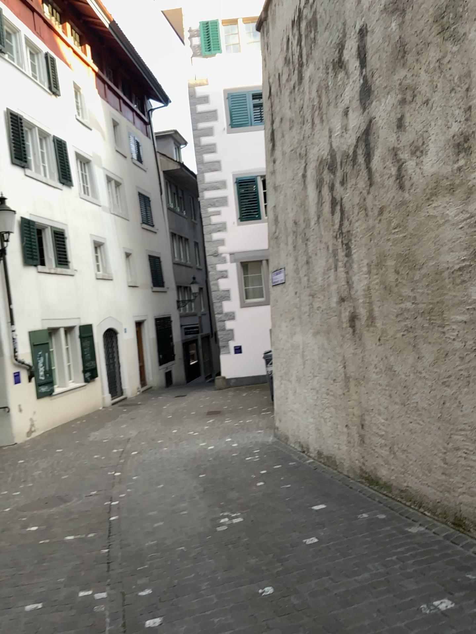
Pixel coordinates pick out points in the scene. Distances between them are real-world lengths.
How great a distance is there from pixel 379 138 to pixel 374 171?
0.28m

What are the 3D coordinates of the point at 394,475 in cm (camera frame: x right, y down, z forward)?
(138, 145, 468)

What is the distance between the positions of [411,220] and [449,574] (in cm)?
241

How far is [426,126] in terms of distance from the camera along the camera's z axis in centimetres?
373

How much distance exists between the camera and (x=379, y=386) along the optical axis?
4.90 meters

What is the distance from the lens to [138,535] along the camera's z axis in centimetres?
468

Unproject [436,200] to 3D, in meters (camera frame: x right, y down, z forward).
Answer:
(1.37, -0.75, 3.66)

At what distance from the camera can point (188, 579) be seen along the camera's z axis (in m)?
3.61

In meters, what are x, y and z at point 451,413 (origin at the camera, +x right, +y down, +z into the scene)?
(1.49, 0.72, 3.70)

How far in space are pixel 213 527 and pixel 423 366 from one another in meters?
2.26

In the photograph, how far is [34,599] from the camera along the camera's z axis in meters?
3.56

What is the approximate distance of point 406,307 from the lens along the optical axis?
4238 mm

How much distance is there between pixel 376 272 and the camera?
4.75 meters

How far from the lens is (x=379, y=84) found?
4.38 metres

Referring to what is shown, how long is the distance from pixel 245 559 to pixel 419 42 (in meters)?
3.90

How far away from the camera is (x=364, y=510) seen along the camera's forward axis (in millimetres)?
4434

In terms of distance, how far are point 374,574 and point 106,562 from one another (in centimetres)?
208
